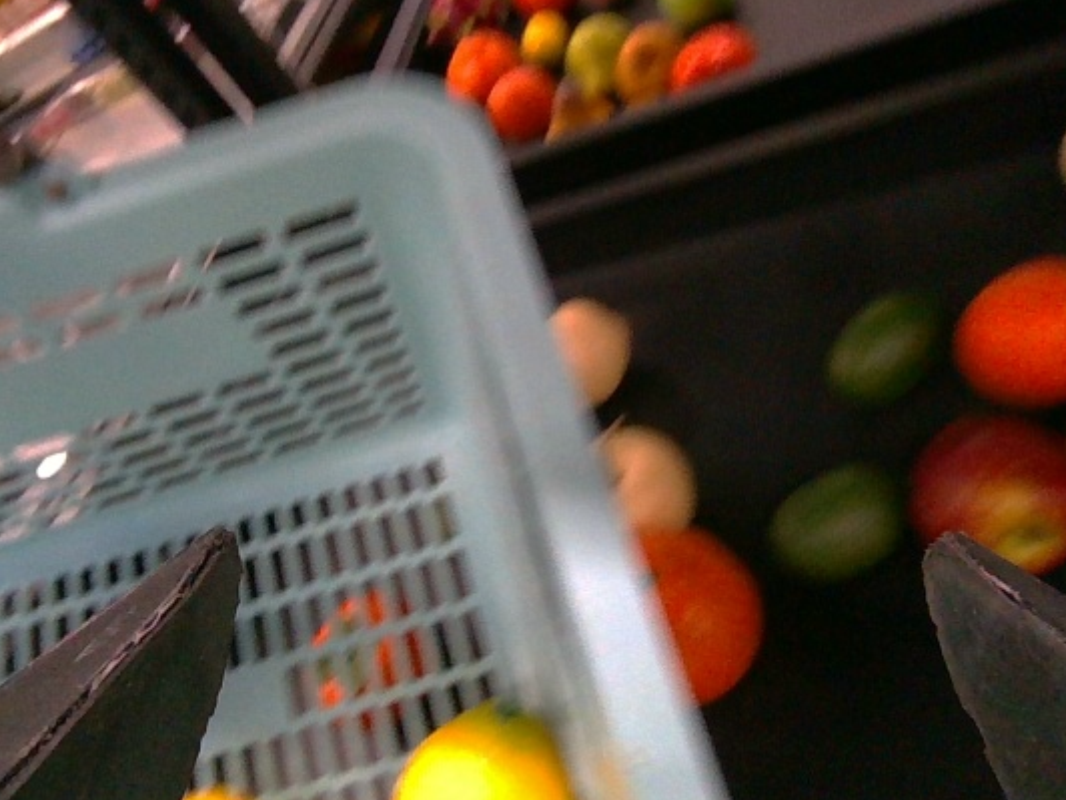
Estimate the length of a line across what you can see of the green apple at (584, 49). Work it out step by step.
Physical size: about 6.2 cm
Edges: (567, 44), (617, 60)
Size in the image = sqrt((617 - 567)^2 + (60 - 44)^2) = 52 px
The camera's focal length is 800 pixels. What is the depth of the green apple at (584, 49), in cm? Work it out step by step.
Depth = focal length * physical size / size in the image = 800 * 6.2 / 52 = 95.4 cm
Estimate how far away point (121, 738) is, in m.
0.074
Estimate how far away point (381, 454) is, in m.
0.372
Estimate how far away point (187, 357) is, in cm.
28.5
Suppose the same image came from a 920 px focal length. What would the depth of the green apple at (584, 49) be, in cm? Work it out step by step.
Depth = focal length * physical size / size in the image = 920 * 6.2 / 52 = 109.7 cm
